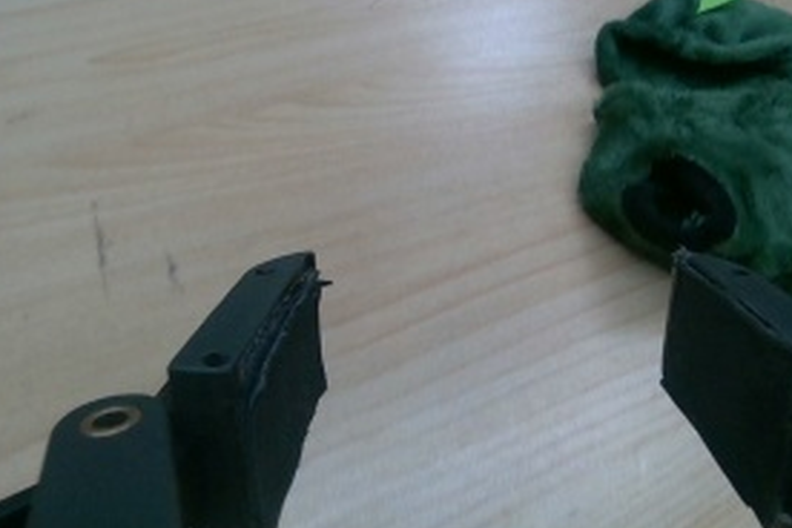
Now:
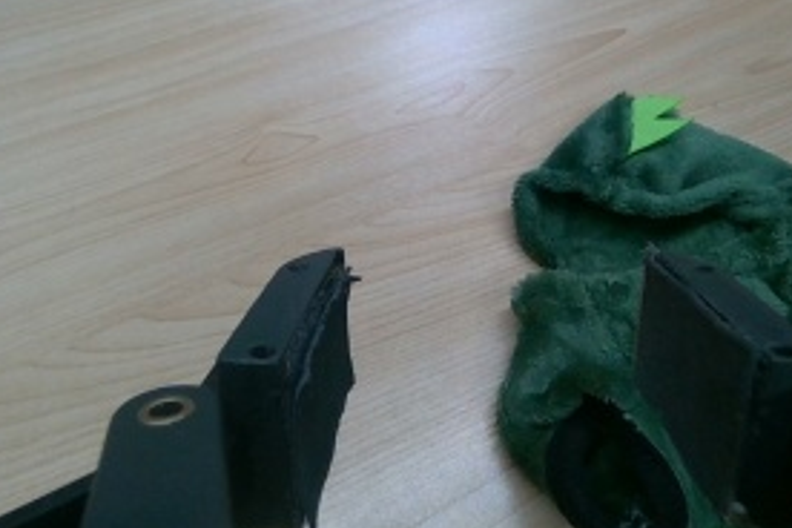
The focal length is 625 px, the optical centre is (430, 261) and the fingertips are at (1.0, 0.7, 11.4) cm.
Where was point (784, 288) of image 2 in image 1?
out of view
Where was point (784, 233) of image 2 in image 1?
out of view
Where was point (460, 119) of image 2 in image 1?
out of view
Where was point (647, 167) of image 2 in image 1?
[712, 24]
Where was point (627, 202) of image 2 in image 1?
[693, 48]
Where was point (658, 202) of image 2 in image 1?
[720, 50]
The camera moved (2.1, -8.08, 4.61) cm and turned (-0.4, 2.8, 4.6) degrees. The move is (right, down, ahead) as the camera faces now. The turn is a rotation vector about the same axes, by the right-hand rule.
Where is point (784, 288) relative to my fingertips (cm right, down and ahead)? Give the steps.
Same point in image 1: out of view, so can't triangulate
Depth ≈ 20.8 cm
Right of the camera = (x - centre x) · depth / focal length = (784 - 430) · 20.8 / 625 = 11.8 cm
Down from the camera = (y - centre y) · depth / focal length = (288 - 261) · 20.8 / 625 = 0.9 cm
From the fingertips = (right, down, depth) - fingertips = (11.8, 0.9, 20.8) - (1.0, 0.7, 11.4) = (10.8, 0.2, 9.4) cm
Between the fingers? no
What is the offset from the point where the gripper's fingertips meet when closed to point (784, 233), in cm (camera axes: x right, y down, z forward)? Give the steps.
Same point in image 1: out of view, so can't triangulate
Depth ≈ 21.1 cm
Right of the camera = (x - centre x) · depth / focal length = (784 - 430) · 21.1 / 625 = 12.0 cm
Down from the camera = (y - centre y) · depth / focal length = (233 - 261) · 21.1 / 625 = -0.9 cm
From the fingertips = (right, down, depth) - fingertips = (12.0, -0.9, 21.1) - (1.0, 0.7, 11.4) = (11.0, -1.6, 9.7) cm
Between the fingers? no
